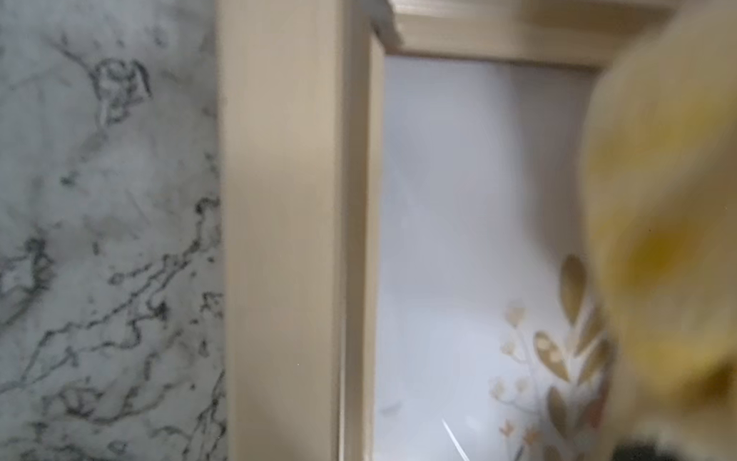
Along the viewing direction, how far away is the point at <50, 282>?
0.07 m
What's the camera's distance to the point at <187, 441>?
0.08 m
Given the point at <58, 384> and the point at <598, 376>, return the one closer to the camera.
the point at <58, 384>
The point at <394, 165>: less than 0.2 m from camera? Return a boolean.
true
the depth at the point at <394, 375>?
0.09 m
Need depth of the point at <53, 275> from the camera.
0.07 m
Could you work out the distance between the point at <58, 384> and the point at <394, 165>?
0.07 m
